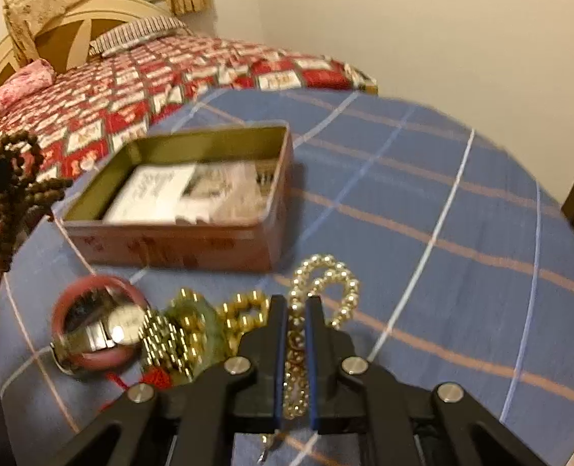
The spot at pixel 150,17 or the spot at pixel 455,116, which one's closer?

The nearer one is the spot at pixel 455,116.

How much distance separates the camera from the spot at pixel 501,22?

The spot at pixel 501,22 sits about 30.6 in away.

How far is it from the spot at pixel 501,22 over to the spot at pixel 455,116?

Just about 21.2 in.

